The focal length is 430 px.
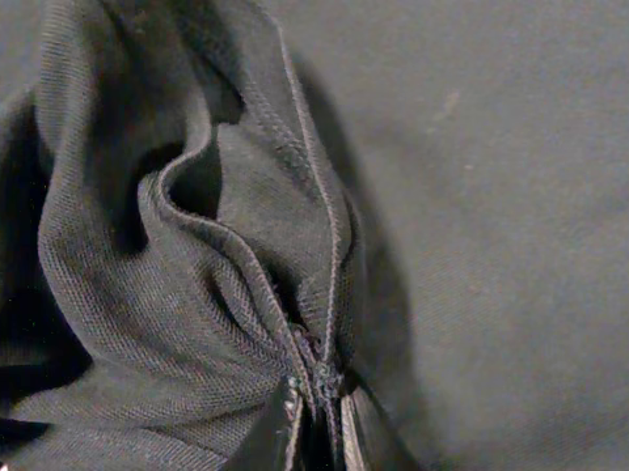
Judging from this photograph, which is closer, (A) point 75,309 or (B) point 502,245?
(A) point 75,309

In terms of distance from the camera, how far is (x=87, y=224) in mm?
111

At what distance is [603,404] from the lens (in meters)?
0.120

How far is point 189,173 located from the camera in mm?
122

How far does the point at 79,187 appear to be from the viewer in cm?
11.3

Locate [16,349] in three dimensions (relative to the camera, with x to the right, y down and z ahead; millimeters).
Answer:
(-81, 31, 118)

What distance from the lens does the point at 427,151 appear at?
0.432ft

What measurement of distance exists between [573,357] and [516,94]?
81 millimetres

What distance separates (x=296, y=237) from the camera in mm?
121

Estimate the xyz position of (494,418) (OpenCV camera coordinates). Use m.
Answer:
(0.054, 0.055, 0.125)

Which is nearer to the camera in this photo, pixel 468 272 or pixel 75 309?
pixel 75 309

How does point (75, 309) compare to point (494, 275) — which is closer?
point (75, 309)

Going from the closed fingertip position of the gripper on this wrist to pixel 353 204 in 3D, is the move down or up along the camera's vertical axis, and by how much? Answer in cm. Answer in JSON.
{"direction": "up", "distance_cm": 4.4}

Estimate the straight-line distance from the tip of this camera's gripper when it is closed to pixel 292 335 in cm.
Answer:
1.6

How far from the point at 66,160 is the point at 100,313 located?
42mm

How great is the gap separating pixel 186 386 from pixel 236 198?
5.2 centimetres

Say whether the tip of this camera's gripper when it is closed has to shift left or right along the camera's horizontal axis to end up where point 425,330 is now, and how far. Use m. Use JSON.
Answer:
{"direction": "right", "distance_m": 0.031}

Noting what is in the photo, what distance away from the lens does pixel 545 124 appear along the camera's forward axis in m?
0.126

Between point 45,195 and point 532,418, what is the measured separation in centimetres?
15.6

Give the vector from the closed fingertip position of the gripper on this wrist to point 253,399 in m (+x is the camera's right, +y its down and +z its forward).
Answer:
(-0.019, 0.009, 0.017)

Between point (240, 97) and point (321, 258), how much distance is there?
54 mm

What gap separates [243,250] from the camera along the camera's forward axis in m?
0.113

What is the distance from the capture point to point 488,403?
126mm

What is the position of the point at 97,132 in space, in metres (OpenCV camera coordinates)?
(-0.059, -0.028, 0.117)

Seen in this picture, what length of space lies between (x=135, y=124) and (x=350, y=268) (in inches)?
2.91
